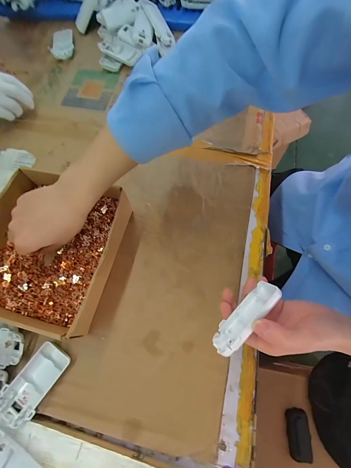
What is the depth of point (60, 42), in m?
0.534
